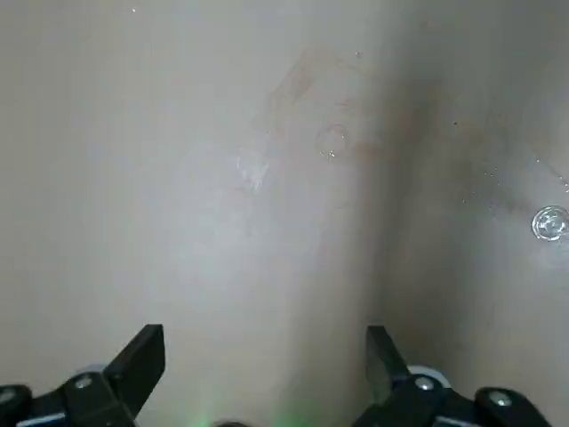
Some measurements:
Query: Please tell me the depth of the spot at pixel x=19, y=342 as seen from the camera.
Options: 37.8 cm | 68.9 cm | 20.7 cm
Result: 68.9 cm
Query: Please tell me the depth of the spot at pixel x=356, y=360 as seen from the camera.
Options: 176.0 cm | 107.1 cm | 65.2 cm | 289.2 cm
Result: 65.2 cm
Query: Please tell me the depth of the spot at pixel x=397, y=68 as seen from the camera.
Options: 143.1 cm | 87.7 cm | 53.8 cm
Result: 53.8 cm
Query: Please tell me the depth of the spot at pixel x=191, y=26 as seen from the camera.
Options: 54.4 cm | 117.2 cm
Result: 54.4 cm
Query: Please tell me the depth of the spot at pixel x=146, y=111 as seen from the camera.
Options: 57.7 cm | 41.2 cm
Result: 57.7 cm
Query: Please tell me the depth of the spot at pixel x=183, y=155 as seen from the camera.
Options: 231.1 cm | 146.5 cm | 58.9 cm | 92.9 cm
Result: 58.9 cm
